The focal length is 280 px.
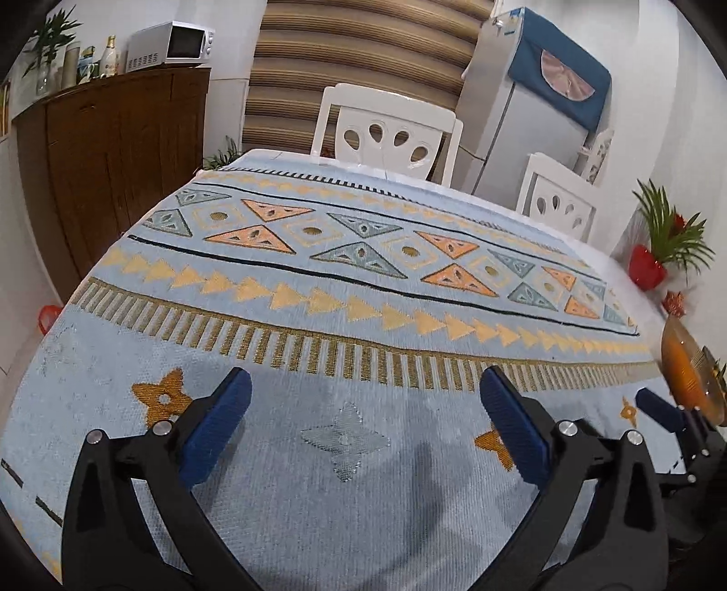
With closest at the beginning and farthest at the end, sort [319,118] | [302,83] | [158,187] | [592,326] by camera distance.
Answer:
[592,326] < [319,118] < [158,187] < [302,83]

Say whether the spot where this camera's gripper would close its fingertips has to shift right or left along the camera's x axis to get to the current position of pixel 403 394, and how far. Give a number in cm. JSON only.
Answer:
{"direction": "right", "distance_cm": 2.5}

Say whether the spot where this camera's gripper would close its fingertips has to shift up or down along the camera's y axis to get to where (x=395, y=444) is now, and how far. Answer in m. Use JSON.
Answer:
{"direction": "down", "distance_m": 0.047}

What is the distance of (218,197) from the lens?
0.276m

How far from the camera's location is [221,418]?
0.082m

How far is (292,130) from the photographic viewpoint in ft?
5.001

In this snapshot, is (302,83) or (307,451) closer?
(307,451)

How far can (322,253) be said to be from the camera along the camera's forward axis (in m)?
0.243

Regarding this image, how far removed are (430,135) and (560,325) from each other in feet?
1.894

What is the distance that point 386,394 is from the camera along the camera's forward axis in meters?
0.157

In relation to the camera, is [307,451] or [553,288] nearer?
[307,451]

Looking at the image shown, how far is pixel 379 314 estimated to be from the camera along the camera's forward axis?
0.676ft

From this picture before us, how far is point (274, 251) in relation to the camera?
0.229m

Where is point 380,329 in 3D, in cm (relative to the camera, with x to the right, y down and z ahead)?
(1.2, 2.7, 19.5)

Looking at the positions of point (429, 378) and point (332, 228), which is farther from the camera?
point (332, 228)

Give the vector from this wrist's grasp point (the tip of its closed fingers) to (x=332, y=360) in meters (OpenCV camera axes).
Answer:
(-0.018, 0.007, 0.034)

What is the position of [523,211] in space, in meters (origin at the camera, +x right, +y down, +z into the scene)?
(0.458, -0.227, 0.686)

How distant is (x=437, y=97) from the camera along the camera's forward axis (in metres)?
1.377

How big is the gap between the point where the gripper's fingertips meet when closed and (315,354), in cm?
4.5

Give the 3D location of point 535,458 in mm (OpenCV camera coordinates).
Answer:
(53, 51, 62)

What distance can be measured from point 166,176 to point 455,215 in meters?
1.472

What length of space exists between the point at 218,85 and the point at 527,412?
204.8 centimetres

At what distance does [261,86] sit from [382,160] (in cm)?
134.7

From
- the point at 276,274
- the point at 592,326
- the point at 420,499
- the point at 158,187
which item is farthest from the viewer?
the point at 158,187

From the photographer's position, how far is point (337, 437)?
0.130m

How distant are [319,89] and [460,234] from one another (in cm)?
157.4

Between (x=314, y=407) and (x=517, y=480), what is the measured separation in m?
0.133
